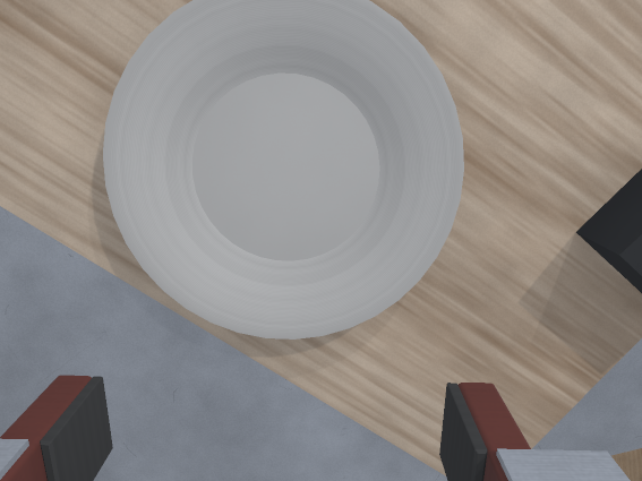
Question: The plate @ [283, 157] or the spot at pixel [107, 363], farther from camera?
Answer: spot at pixel [107, 363]

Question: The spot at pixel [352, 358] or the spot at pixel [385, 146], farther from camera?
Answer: spot at pixel [352, 358]

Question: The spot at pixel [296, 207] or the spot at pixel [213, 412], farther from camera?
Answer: spot at pixel [213, 412]

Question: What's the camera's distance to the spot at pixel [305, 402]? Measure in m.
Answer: 0.252

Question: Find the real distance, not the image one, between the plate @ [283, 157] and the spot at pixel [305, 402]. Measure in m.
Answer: 0.127

